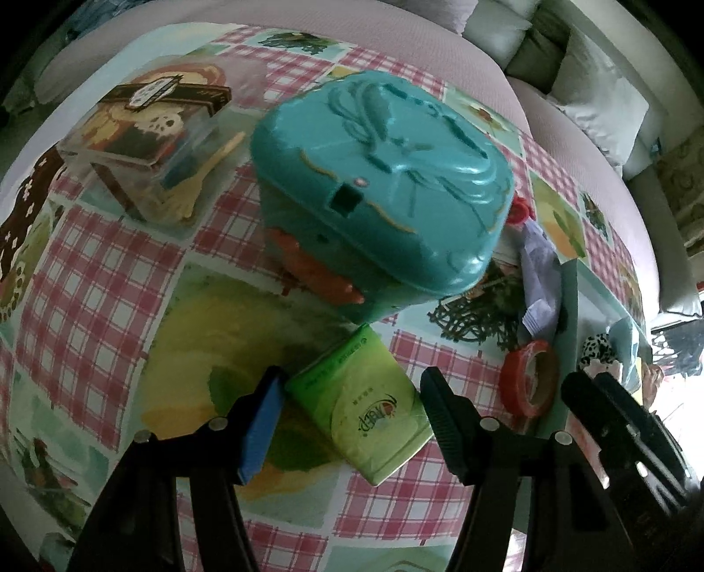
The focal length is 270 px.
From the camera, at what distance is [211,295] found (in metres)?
0.13

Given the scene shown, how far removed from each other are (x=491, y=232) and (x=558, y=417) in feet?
0.54

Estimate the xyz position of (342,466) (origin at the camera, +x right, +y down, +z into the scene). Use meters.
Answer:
(-0.004, 0.083, 0.121)

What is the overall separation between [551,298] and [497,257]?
5.6 centimetres

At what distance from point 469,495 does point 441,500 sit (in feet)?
0.08

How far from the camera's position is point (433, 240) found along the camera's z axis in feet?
0.20

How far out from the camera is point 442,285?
6.5 cm

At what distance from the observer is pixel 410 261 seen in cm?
6.2

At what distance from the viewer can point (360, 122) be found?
0.212 feet

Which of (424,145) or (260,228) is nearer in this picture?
(424,145)

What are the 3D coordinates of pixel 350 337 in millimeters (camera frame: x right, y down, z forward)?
(0, 15, 115)

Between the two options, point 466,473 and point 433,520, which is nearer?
point 466,473

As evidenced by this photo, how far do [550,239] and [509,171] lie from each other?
0.20m

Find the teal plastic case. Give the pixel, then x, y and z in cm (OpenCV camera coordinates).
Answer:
(383, 175), at (0.8, -3.2, 6.2)

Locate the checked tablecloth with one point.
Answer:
(101, 281)

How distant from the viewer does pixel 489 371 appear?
15.7 centimetres

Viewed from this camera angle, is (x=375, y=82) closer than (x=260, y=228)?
Yes

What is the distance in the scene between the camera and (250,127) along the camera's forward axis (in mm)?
157

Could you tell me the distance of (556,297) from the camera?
0.567 feet
